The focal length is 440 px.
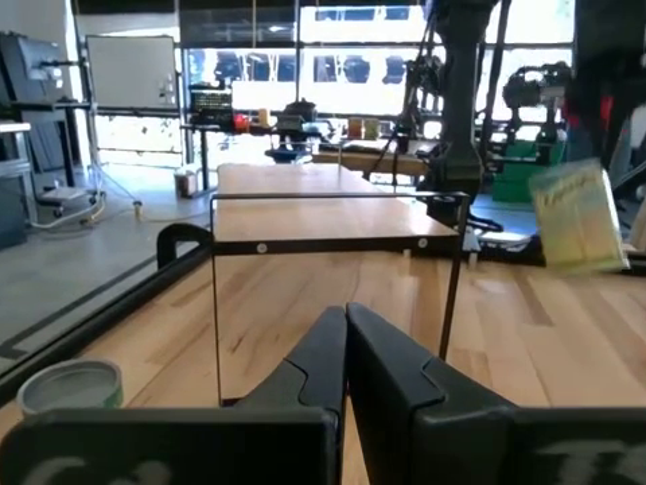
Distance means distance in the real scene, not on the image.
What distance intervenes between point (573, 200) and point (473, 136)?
0.968 ft

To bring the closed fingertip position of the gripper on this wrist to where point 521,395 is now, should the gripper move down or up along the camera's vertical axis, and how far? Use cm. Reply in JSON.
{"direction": "down", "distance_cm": 11.8}

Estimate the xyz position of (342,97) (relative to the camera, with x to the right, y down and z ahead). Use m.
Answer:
(0.177, -1.362, 4.134)

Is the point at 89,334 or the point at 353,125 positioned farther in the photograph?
the point at 353,125

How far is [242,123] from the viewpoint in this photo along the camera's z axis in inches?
143.17

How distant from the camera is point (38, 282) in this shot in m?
2.56

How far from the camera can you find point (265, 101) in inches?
163.93

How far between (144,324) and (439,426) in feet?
1.62

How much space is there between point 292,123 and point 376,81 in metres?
1.07

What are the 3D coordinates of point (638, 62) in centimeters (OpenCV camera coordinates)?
(27.8, -15.9, 39.6)

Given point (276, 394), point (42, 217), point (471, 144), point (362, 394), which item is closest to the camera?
point (276, 394)

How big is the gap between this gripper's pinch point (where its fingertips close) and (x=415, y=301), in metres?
0.49

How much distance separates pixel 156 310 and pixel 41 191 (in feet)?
12.33

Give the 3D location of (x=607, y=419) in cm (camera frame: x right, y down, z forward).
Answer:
(2.3, 1.5, 3.6)

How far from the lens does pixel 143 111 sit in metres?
4.12

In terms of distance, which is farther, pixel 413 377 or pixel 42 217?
pixel 42 217

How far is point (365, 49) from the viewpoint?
4.01m

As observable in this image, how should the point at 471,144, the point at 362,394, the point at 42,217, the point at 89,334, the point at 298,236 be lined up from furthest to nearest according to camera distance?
the point at 42,217 → the point at 471,144 → the point at 89,334 → the point at 298,236 → the point at 362,394

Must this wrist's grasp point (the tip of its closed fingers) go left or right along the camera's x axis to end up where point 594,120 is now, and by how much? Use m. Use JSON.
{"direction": "right", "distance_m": 0.251}

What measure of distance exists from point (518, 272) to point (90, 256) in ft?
9.88

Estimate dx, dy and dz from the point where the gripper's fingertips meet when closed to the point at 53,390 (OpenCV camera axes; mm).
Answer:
(-196, 84, 187)

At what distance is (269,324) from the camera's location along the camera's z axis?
1.666 ft

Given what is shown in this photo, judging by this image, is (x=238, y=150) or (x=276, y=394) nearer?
(x=276, y=394)

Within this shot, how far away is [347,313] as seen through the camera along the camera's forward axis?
100 mm

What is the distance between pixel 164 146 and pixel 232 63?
1068 millimetres

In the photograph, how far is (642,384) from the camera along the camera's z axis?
0.42 metres

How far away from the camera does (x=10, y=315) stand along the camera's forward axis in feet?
7.07
